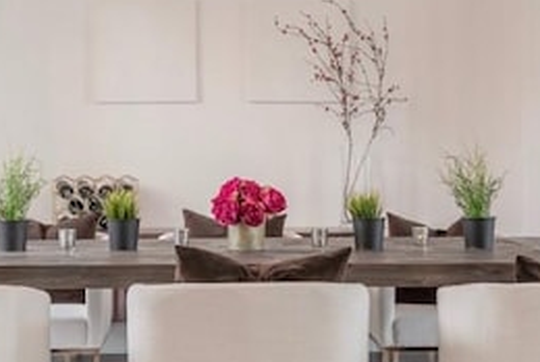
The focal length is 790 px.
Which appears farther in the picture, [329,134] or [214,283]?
[329,134]

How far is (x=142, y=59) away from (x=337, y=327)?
9.96 feet

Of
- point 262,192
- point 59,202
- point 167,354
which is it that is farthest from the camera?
point 59,202

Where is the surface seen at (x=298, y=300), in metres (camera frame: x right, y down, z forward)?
(0.07, 0.30, 2.00)

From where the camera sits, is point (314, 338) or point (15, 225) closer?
point (314, 338)

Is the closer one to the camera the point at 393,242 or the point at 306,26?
the point at 393,242

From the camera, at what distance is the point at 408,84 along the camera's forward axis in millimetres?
4805

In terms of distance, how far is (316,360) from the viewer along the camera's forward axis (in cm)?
202

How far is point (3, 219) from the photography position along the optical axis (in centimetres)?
282

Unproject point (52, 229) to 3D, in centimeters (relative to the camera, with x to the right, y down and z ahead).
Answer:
(-100, 22, 361)

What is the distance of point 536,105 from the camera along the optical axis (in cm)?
453

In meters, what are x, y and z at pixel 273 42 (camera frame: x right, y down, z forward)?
(0.02, -0.83, 4.74)

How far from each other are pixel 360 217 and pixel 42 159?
248 cm

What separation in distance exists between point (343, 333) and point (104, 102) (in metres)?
3.04

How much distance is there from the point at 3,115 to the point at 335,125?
1994 mm

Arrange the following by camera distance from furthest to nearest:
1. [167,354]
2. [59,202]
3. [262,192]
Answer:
[59,202] → [262,192] → [167,354]

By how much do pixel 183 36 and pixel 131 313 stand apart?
294 cm

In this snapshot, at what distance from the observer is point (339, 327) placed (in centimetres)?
203

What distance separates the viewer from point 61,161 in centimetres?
469

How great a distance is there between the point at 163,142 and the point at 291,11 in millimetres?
1108

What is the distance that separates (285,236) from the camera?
3.47 metres

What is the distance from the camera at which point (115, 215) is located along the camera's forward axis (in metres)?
2.88

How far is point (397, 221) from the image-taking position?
139 inches
